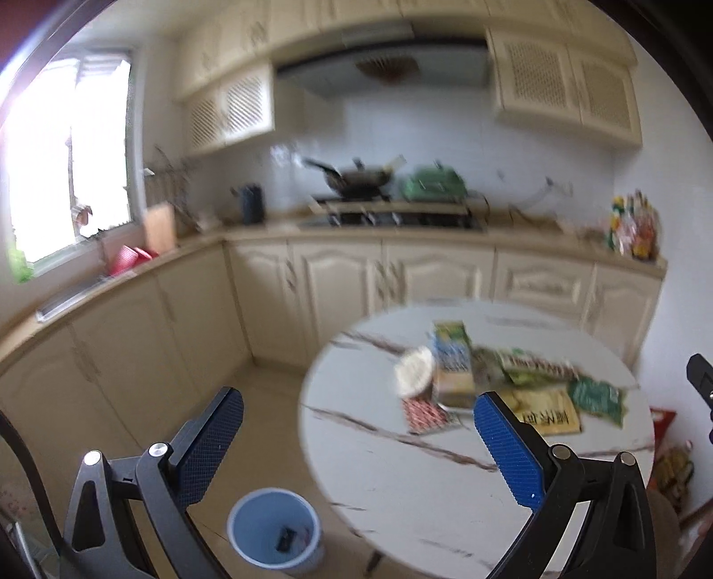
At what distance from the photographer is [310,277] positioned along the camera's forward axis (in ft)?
3.771

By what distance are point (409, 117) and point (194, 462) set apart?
5.238 feet

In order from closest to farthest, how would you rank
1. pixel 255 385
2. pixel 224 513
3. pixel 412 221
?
pixel 224 513, pixel 412 221, pixel 255 385

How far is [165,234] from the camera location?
1063 millimetres

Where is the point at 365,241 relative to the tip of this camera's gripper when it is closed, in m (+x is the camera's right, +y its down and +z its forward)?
(0.024, -0.296, 0.879)

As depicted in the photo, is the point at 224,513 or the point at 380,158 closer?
the point at 224,513

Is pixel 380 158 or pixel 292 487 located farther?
pixel 380 158

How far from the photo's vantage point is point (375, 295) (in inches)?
42.77

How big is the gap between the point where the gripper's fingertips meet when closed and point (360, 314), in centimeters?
101.5

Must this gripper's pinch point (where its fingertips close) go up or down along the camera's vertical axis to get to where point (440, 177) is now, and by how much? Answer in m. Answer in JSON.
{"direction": "up", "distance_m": 0.531}

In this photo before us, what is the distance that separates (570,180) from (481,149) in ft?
1.690

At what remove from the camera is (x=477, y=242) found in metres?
0.866

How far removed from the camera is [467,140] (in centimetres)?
115.5

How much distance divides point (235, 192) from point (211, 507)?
1.840m

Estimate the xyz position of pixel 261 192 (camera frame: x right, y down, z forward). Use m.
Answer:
(-0.545, -0.672, 1.401)

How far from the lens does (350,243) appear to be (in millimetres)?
1029

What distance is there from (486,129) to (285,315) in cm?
138.5

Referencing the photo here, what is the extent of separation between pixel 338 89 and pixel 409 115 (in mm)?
430

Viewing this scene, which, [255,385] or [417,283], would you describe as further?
[255,385]

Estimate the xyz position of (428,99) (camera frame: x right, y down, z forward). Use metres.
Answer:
(0.366, -1.117, 1.124)

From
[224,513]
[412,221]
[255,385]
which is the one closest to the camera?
[224,513]

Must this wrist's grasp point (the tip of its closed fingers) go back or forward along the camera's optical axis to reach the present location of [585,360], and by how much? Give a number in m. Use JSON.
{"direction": "forward", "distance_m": 0.142}

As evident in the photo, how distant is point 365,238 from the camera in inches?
39.53

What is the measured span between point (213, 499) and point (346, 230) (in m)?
1.102

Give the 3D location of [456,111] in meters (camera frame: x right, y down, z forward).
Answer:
(0.505, -1.038, 1.106)

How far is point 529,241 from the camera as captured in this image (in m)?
0.788

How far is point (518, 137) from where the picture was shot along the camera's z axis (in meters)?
1.050
